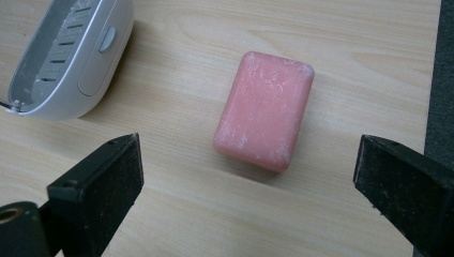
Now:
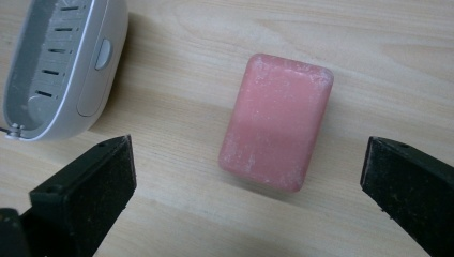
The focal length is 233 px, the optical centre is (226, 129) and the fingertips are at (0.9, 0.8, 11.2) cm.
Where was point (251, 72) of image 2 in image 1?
[244, 64]
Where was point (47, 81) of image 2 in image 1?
[53, 69]
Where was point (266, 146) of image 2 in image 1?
[257, 125]
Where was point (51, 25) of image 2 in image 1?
[65, 24]
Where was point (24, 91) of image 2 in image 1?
[30, 79]
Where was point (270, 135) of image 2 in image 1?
[261, 116]
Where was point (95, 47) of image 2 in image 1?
[102, 32]
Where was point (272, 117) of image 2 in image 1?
[263, 101]
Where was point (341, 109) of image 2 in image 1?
[320, 104]
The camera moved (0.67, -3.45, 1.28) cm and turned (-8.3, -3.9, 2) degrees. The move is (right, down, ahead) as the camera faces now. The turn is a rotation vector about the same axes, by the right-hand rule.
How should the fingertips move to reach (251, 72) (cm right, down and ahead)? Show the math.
In image 1: (244, 64)
Lens distortion: small
With the camera's turn undone = (244, 64) rotated by (8.3, 3.9, -2) degrees = (258, 24)
Shift in y = 24 - 72 = -48 px
Pixels from centre = 24 - 129 = -105 px
Depth = (focal length * move down - pixels from centre * move ahead) / shift = (233 * (-3.45) - (-105) * 1.28) / (-48) = (-803.85 - (-134.4)) / (-48) = -669.45 / (-48) = 13.9 cm
Right of the camera = (x - centre x) * depth / focal length = (251 - 226) * 13.9 / 233 = 1.5 cm
Down from the camera = (y - centre y) * depth / focal length = (72 - 129) * 13.9 / 233 = -3.4 cm
From the fingertips = (right, down, depth) - fingertips = (1.5, -3.4, 13.9) - (0.9, 0.8, 11.2) = (0.6, -4.2, 2.7) cm
Between the fingers? no
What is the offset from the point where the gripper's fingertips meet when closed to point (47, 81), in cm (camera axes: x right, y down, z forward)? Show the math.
In image 1: (53, 69)
Lens distortion: small
With the camera's turn undone = (53, 69) rotated by (8.3, 3.9, -2) degrees = (67, 41)
Shift in y = 41 - 81 = -40 px
Pixels from centre = 41 - 129 = -88 px
Depth = (focal length * move down - pixels from centre * move ahead) / shift = (233 * (-3.45) - (-88) * 1.28) / (-40) = (-803.85 - (-112.64)) / (-40) = -691.21 / (-40) = 17.3 cm
Right of the camera = (x - centre x) * depth / focal length = (47 - 226) * 17.3 / 233 = -13.3 cm
Down from the camera = (y - centre y) * depth / focal length = (81 - 129) * 17.3 / 233 = -3.6 cm
From the fingertips = (right, down, depth) - fingertips = (-13.3, -3.6, 17.3) - (0.9, 0.8, 11.2) = (-14.2, -4.4, 6.1) cm
Between the fingers? no
